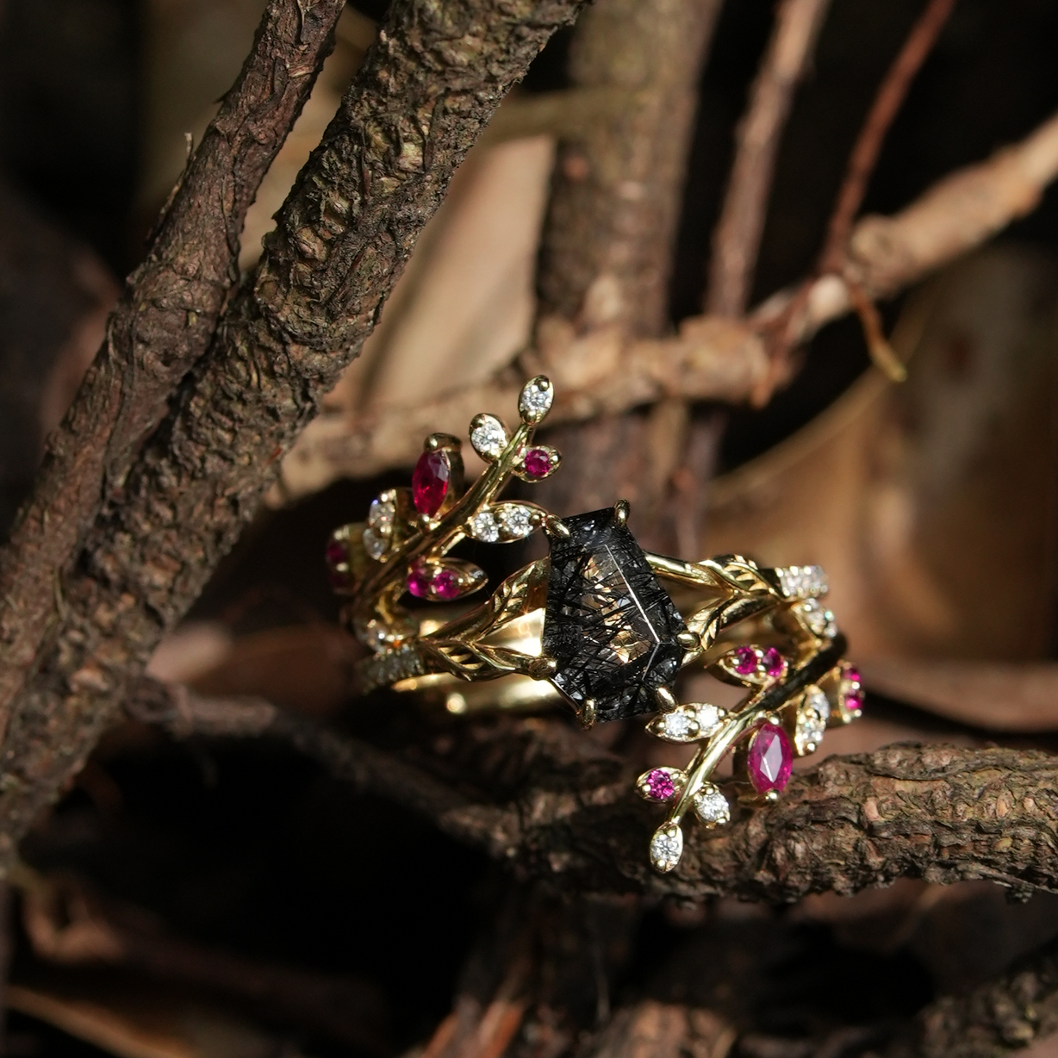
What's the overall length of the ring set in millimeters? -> The actual length of the ring set is close to 24 mm.
